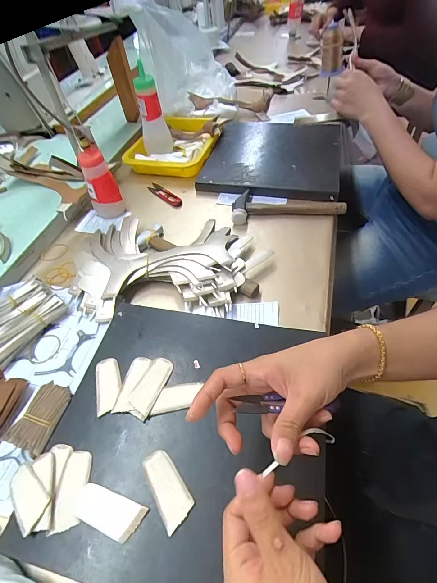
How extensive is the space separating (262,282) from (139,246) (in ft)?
0.768

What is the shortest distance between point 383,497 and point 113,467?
1.015 feet

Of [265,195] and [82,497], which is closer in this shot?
[82,497]

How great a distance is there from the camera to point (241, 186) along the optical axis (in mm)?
652

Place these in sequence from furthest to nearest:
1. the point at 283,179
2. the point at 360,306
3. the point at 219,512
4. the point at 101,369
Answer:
the point at 360,306, the point at 283,179, the point at 101,369, the point at 219,512

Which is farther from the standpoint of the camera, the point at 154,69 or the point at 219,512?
the point at 154,69

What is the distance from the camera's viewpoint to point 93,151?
1.866 ft

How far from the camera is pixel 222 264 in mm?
481

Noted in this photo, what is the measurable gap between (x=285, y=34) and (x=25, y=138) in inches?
50.26

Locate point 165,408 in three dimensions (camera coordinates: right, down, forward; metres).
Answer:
(-0.063, 0.138, 0.367)

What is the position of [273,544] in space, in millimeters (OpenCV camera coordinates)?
(34, 155, 192)

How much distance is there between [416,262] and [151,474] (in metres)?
0.643

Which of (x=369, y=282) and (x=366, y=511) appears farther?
(x=369, y=282)

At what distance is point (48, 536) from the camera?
297mm

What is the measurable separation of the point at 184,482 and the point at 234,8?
195.5cm

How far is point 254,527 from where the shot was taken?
7.83 inches

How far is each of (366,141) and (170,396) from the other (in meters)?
0.979

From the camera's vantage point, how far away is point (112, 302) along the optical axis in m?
0.481

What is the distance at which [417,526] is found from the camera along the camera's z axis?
1.052ft

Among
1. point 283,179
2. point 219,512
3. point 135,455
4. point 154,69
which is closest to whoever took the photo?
point 219,512

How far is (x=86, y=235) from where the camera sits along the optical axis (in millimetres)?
614

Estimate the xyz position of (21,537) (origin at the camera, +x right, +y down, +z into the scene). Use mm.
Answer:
(-187, 233, 295)

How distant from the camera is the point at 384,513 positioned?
34.6 centimetres
